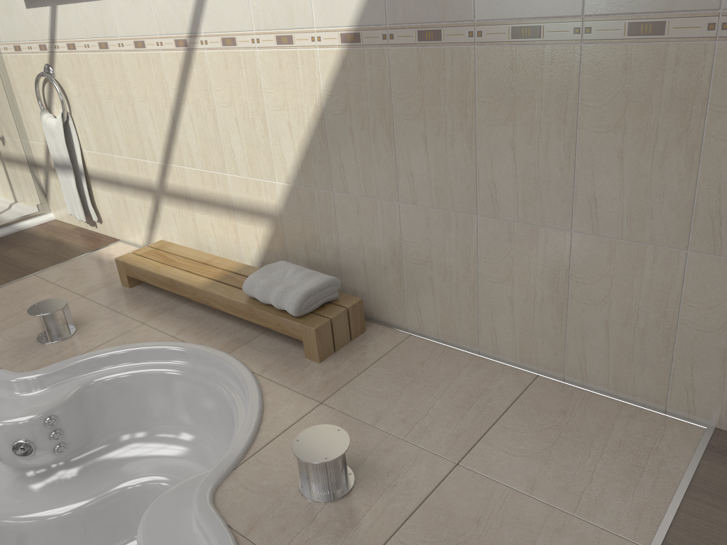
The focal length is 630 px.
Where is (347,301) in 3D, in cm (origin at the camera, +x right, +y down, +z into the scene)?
(-6, 11, 231)

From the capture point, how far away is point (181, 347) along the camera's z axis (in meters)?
2.35

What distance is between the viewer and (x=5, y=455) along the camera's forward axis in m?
2.20

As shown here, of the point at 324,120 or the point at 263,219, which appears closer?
the point at 324,120

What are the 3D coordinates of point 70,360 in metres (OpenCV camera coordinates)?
(-1.08, 0.33, 2.33)

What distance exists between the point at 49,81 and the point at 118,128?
0.64m

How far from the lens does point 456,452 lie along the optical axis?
1.73 metres

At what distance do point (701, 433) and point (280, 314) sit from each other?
1363 millimetres

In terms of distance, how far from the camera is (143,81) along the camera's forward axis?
2.84 metres

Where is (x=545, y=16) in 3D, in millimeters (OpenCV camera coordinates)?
(464, -651, 1603)

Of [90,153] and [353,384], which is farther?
[90,153]

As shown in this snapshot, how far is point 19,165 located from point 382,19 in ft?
9.42

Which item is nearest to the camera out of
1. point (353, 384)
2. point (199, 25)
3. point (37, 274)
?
point (353, 384)

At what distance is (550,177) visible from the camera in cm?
176

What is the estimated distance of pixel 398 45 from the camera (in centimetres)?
191

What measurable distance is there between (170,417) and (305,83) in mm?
1360

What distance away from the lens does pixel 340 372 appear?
2136mm

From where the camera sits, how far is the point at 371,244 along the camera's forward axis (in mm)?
2305

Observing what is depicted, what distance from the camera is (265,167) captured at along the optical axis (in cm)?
252

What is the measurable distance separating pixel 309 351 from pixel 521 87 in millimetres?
1116

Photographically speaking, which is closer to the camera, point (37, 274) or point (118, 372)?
point (118, 372)

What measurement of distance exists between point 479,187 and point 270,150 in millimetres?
929

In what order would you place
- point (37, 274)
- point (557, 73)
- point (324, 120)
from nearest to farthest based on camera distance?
point (557, 73) < point (324, 120) < point (37, 274)
